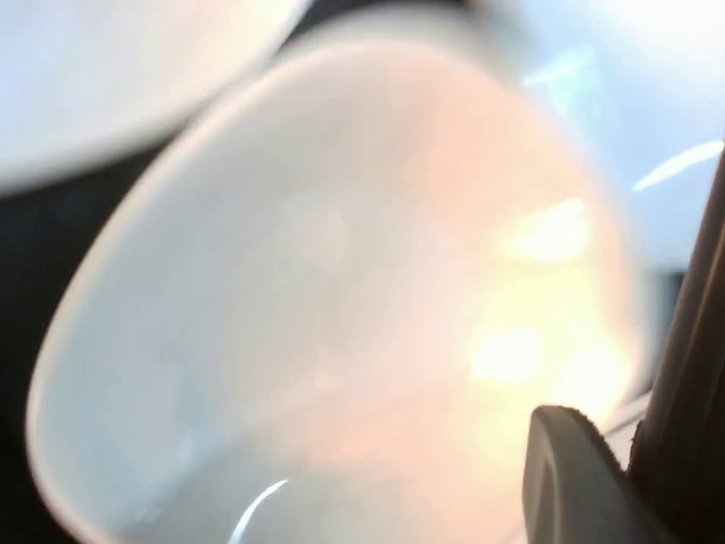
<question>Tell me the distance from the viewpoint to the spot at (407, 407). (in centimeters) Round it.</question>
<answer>18</answer>
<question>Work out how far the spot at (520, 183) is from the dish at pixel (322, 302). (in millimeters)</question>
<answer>55</answer>
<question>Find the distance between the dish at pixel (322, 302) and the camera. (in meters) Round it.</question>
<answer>0.16</answer>
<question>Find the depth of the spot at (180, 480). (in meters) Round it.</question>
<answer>0.16</answer>
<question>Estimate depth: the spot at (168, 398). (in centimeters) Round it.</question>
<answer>16</answer>
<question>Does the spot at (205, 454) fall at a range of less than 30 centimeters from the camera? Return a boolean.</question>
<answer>true</answer>
